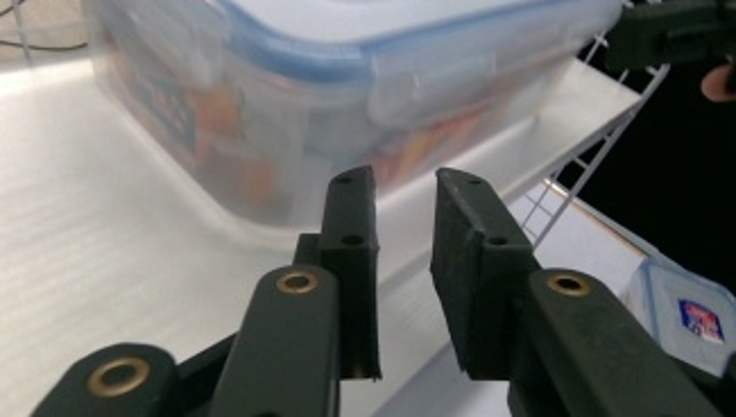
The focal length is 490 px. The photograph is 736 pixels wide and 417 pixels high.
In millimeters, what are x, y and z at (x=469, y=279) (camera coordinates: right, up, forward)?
(18, -13, 86)

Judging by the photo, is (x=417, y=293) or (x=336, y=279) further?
(x=417, y=293)

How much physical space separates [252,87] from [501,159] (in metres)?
0.140

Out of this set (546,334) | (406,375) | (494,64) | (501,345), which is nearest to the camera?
(546,334)

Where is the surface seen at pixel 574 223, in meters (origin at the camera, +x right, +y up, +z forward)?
(0.226, -0.016, 0.536)

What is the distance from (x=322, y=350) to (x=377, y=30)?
0.229 feet

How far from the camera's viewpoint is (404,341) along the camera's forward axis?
0.357 metres

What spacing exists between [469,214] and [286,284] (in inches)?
1.46

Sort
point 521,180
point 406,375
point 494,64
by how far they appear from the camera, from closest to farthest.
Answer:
1. point 494,64
2. point 521,180
3. point 406,375

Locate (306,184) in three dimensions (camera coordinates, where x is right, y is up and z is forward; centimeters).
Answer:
(-1.5, 0.6, 12.4)

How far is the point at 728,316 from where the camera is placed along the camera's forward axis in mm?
419

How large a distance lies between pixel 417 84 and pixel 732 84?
216 mm

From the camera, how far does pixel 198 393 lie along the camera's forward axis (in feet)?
0.214

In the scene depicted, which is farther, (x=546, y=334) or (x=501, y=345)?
(x=501, y=345)

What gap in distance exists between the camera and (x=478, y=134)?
202 mm

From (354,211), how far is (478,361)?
0.118ft

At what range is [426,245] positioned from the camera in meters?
0.164

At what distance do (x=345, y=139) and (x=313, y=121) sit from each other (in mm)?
13

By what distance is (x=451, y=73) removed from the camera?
127 millimetres

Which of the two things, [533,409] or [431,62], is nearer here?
[533,409]

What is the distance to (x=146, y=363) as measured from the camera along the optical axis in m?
0.060

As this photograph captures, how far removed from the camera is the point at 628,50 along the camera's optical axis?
0.212 metres

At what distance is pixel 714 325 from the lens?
1.329 ft
